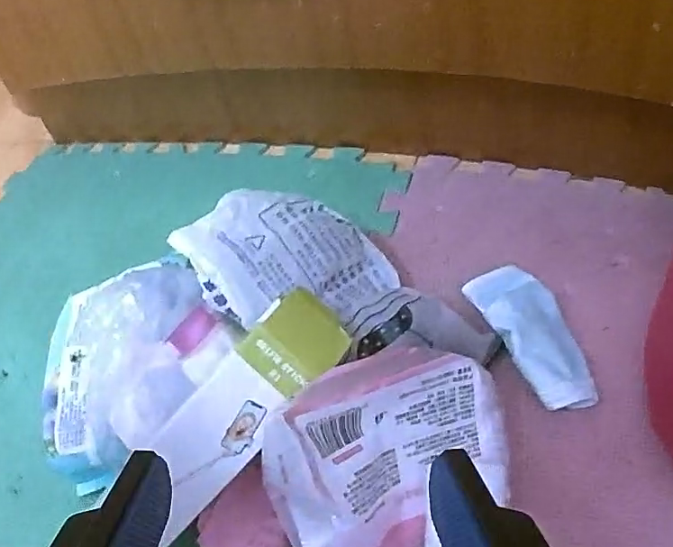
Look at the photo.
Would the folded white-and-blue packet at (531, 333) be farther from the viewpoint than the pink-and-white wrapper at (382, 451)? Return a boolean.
true
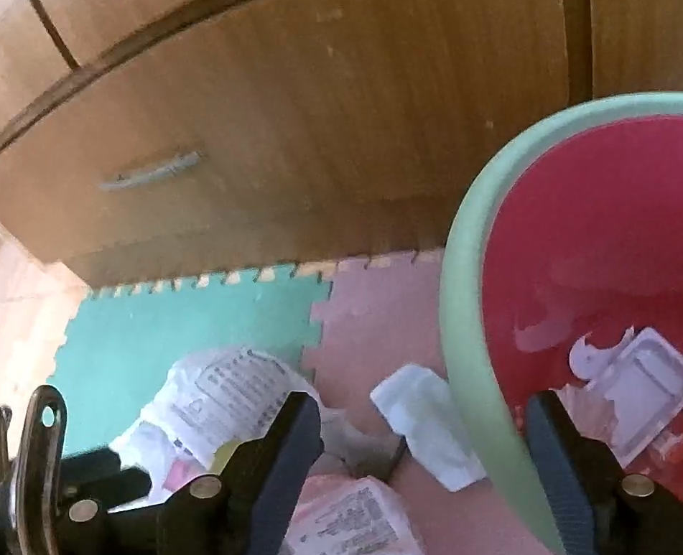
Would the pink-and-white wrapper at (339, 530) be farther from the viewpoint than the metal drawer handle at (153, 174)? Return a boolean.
false
